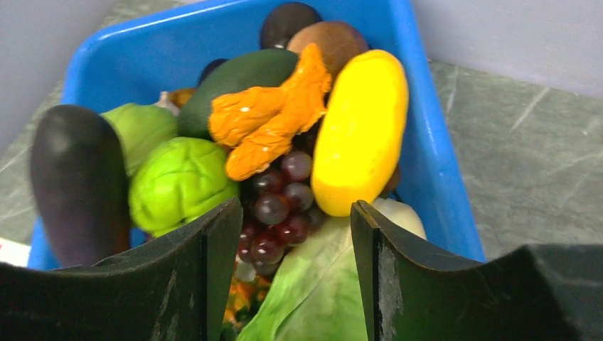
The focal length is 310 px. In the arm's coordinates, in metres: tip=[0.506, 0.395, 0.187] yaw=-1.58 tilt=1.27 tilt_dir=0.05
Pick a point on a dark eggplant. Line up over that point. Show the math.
Dark eggplant: pixel (78, 177)
Where the gripper would land: (315, 230)
Offset right in the image ≈ -0.111 m
Offset up in the image ≈ 0.017 m
Image right, in the arm's axes = (cos(yaw), sin(yaw)) = (cos(-1.58), sin(-1.58)) = (-0.009, -1.000)
Image up, in the arm's axes = (-sin(yaw), cos(yaw)) = (1.000, -0.009)
Move = offset right × image right + offset up × image up = -0.111 × (-0.009, -1.000) + 0.017 × (1.000, -0.009) = (0.018, 0.111) m
Target = tip + move = (0.506, 0.395) + (0.018, 0.111) = (0.524, 0.506) m
Distance to move = √(0.018² + 0.111²) = 0.112 m
Already lined up (within 0.02 m)? 0.112 ≥ 0.02, so no
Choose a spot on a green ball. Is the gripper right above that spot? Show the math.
Green ball: pixel (181, 185)
Where the gripper would land: (315, 230)
Offset right in the image ≈ -0.067 m
Offset up in the image ≈ 0.018 m
Image right, in the arm's axes = (cos(yaw), sin(yaw)) = (cos(-1.58), sin(-1.58)) = (-0.009, -1.000)
Image up, in the arm's axes = (-sin(yaw), cos(yaw)) = (1.000, -0.009)
Move = offset right × image right + offset up × image up = -0.067 × (-0.009, -1.000) + 0.018 × (1.000, -0.009) = (0.019, 0.067) m
Target = tip + move = (0.506, 0.395) + (0.019, 0.067) = (0.525, 0.462) m
Distance to move = √(0.019² + 0.067²) = 0.070 m
Lined up (within 0.02 m)? 0.070 ≥ 0.02, so no
